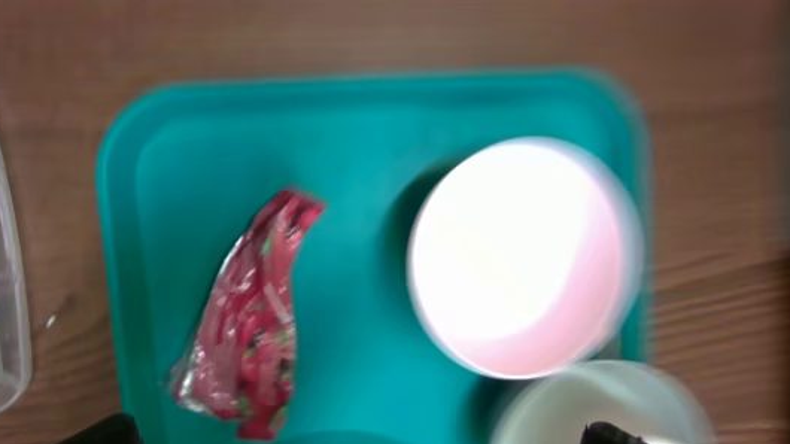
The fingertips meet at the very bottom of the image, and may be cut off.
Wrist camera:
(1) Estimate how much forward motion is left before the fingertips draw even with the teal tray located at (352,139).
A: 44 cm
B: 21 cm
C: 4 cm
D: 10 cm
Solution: B
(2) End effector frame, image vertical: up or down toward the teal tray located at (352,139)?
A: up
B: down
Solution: A
